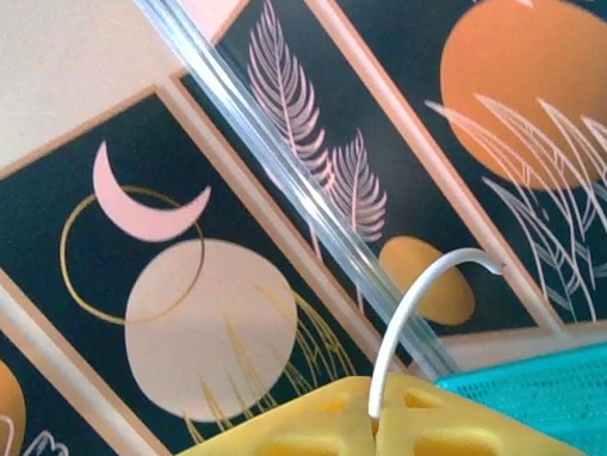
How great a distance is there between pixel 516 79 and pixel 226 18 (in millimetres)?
444

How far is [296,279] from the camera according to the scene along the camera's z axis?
2.936 ft

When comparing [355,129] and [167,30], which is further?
[167,30]

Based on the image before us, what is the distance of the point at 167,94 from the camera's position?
85.3cm

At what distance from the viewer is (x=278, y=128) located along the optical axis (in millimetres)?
888

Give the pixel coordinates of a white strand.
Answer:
(415, 284)

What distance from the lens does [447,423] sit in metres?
0.072

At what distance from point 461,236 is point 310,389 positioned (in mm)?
332

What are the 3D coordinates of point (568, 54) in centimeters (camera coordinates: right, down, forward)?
(25.9, -17.0, 51.0)

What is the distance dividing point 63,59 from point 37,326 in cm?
36.0

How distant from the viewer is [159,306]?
785mm

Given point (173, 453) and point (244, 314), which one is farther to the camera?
point (244, 314)

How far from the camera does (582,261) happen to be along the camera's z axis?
651mm

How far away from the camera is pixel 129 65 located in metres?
0.835

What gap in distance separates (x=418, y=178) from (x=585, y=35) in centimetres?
30.6

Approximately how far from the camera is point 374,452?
0.067 m

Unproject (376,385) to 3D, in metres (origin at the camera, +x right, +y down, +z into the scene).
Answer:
(0.011, 0.024, 0.085)

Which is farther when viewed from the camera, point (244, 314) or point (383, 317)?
point (383, 317)
